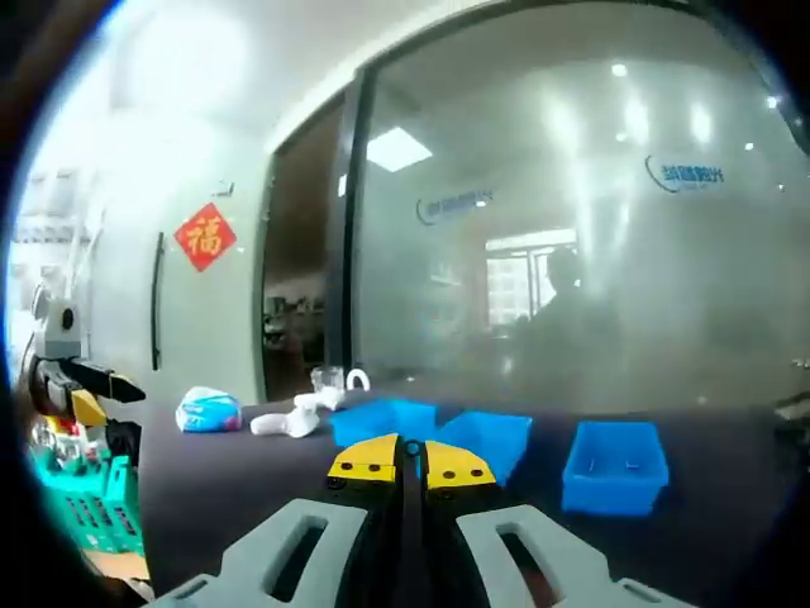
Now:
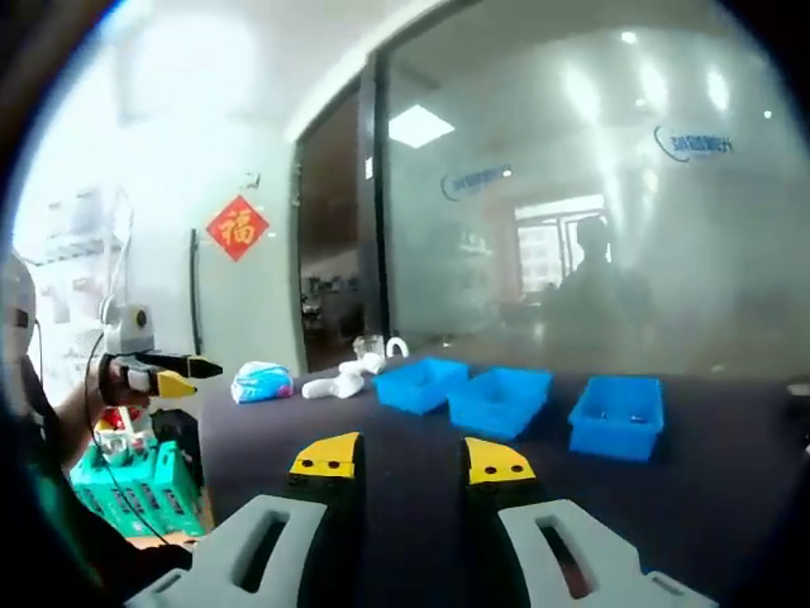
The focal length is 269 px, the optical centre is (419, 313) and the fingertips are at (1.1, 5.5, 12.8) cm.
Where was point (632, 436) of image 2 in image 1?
[634, 493]
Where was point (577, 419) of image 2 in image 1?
[572, 477]
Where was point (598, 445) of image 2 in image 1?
[596, 503]
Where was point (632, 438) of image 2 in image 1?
[634, 495]
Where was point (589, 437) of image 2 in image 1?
[585, 495]
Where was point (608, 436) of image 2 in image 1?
[607, 494]
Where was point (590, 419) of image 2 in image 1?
[587, 477]
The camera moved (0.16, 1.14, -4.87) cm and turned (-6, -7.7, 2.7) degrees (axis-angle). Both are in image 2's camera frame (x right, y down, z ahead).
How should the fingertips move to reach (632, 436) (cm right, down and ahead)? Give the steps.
In image 1: (634, 493)
Lens distortion: too large to triangulate
Estimated depth ≈ 20.3 cm
Right of the camera ≈ 23.5 cm
Down from the camera ≈ 13.5 cm
From the fingertips = (right, down, depth) - fingertips = (23.5, 13.5, 20.3) - (1.1, 5.5, 12.8) = (22.4, 8.0, 7.5) cm
Between the fingers? no
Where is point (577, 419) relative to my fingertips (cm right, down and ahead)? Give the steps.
In image 1: (572, 477)
Lens distortion: too large to triangulate
Estimated depth ≈ 25.5 cm
Right of the camera ≈ 18.4 cm
Down from the camera ≈ 12.3 cm
From the fingertips = (right, down, depth) - fingertips = (18.4, 12.3, 25.5) - (1.1, 5.5, 12.8) = (17.3, 6.8, 12.7) cm
Between the fingers? no
